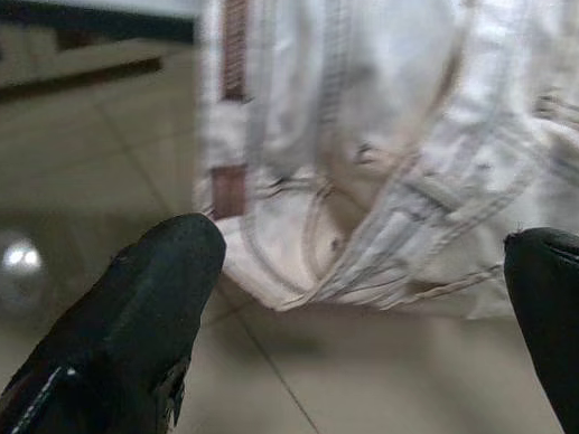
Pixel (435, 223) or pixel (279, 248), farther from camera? Pixel (279, 248)
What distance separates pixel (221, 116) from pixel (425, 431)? 806 millimeters
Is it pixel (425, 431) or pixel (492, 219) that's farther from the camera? Pixel (425, 431)
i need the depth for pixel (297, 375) 904 millimeters
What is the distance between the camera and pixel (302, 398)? 874 millimeters
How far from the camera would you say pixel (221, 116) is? 264 millimeters
